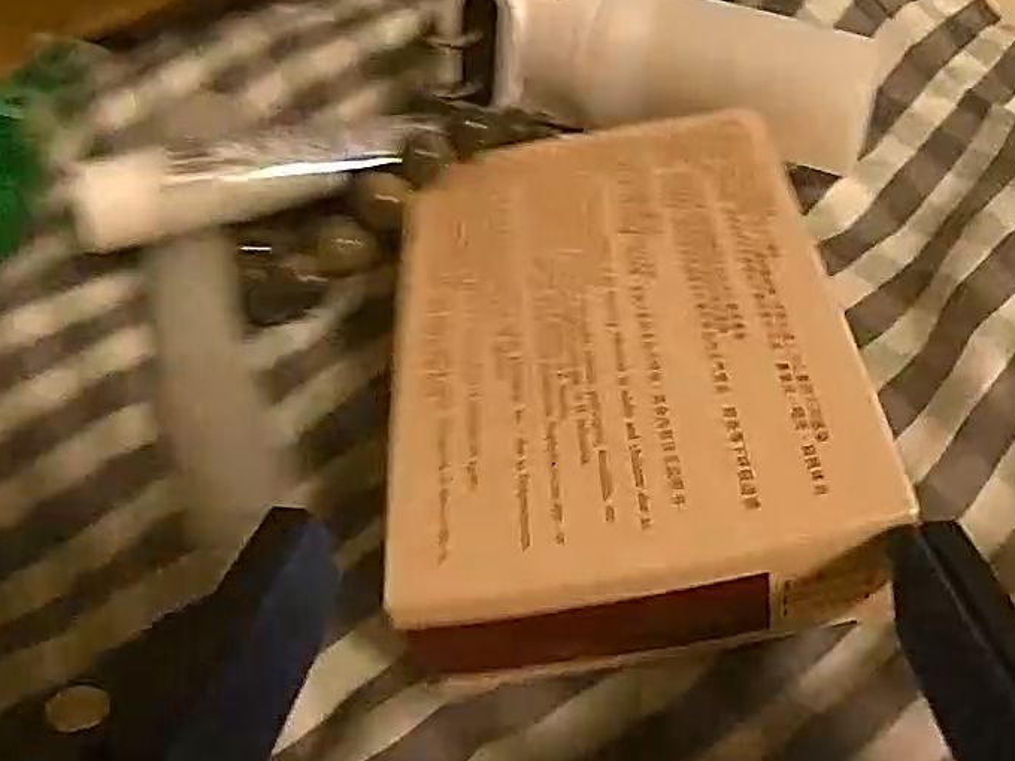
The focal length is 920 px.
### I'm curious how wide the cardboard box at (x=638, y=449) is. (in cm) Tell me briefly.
The width of the cardboard box at (x=638, y=449) is 7.3 cm.

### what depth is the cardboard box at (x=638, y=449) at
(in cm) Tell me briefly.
Measured from the camera, the cardboard box at (x=638, y=449) is 12.9 cm away.

